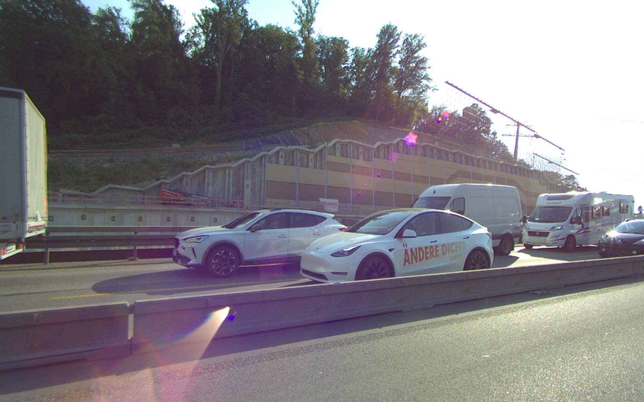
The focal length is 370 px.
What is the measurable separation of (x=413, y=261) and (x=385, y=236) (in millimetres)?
778

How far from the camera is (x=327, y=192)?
56.6m

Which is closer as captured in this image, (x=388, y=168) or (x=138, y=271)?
(x=138, y=271)

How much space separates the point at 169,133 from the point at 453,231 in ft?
226

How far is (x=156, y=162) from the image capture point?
158ft

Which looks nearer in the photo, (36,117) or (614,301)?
(614,301)

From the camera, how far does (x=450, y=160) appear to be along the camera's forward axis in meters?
76.5

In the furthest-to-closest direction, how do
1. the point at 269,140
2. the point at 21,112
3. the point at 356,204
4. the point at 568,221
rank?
the point at 269,140 > the point at 356,204 > the point at 568,221 > the point at 21,112

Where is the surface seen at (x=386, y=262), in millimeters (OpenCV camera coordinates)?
(1239, 1124, 6938)

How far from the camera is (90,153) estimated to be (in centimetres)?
5914

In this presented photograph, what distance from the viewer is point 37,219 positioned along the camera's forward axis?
28.2 feet

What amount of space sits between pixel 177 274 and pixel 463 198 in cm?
969

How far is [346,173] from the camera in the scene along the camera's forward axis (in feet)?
194

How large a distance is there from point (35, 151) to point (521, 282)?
1088cm

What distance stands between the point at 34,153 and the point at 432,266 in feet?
29.4

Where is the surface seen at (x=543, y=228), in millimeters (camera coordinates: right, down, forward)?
(10005, 1205, 16183)

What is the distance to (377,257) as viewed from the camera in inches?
265

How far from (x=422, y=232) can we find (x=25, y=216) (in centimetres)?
769

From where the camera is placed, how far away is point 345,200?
58.4 m

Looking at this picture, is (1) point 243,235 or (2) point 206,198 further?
(2) point 206,198

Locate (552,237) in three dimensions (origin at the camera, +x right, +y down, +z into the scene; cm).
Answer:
(1024, 155, 1592)

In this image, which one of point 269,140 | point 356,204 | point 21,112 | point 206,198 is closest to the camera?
point 21,112

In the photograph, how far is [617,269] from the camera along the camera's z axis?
9.35m
